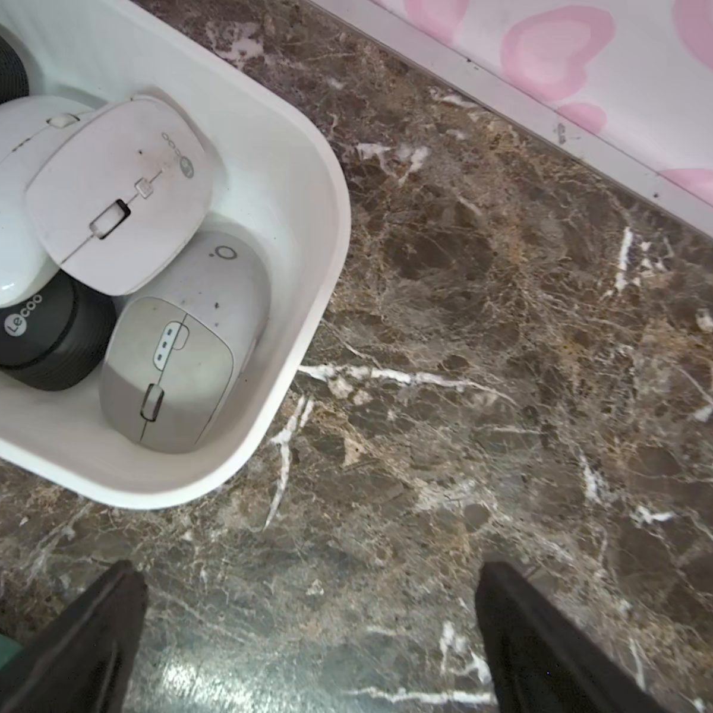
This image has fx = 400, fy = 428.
can u tell if the white storage box seen at (100, 50) is left or right of gripper Answer: Left
Moving forward 0.11 meters along where it's aimed, does the hand stay short of the white storage box seen at (100, 50)? Answer: Yep
